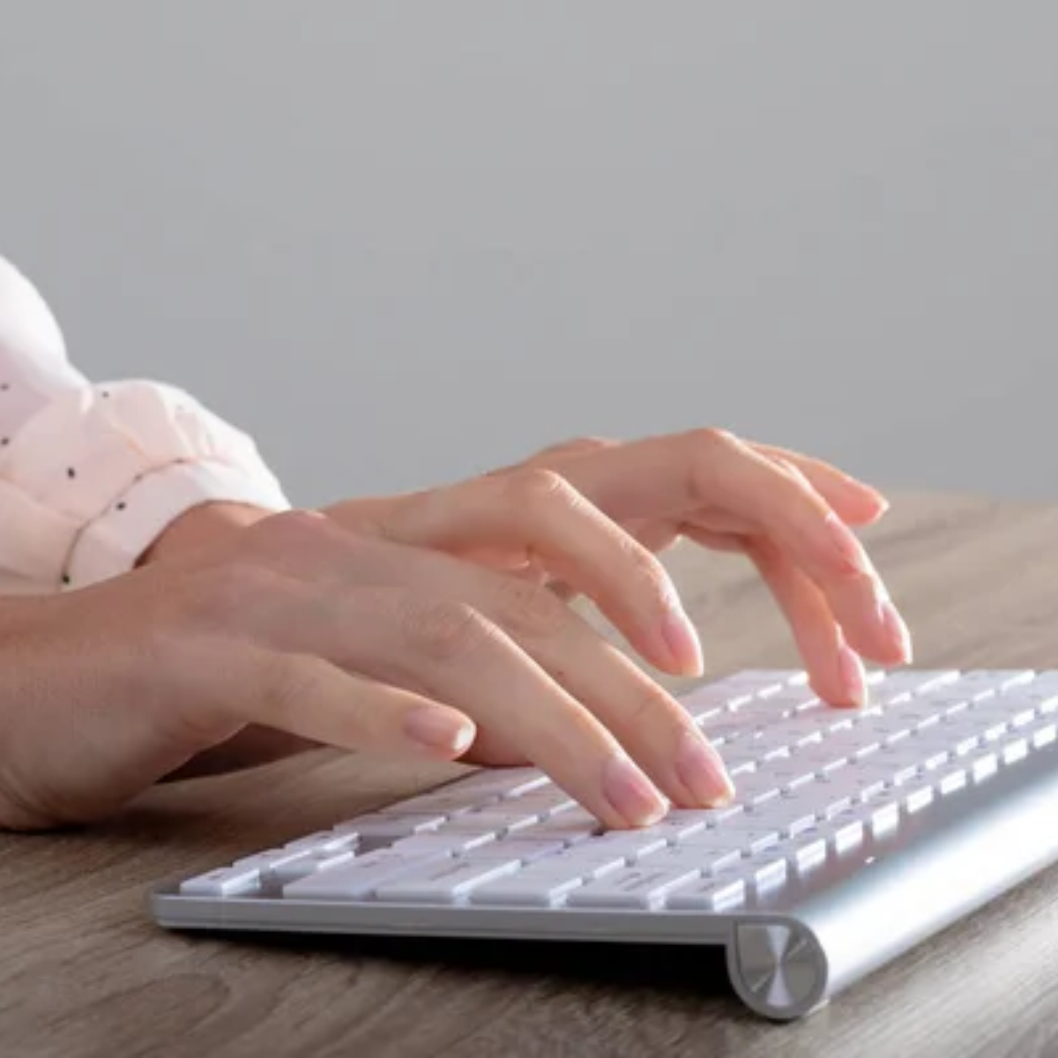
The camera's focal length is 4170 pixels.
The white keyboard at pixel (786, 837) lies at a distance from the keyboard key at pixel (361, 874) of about 8.4 centimetres.
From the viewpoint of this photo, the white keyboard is 82.3 centimetres away.
